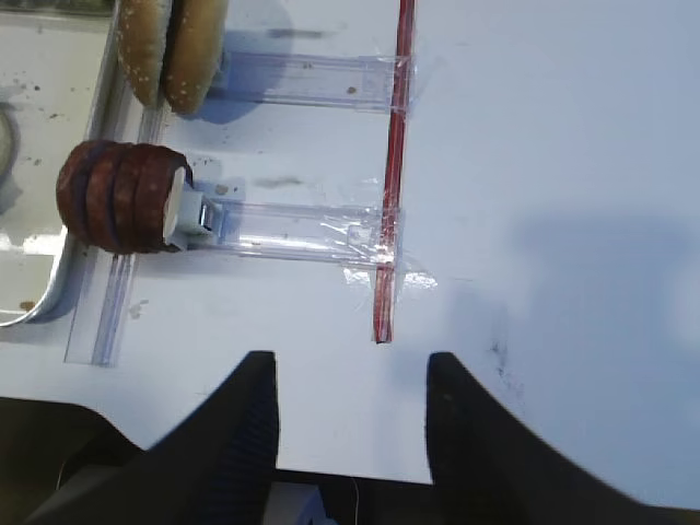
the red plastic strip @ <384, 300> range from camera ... 329 mm.
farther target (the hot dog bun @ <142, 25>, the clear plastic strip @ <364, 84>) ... The clear plastic strip.
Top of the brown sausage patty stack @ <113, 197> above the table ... 73 mm.
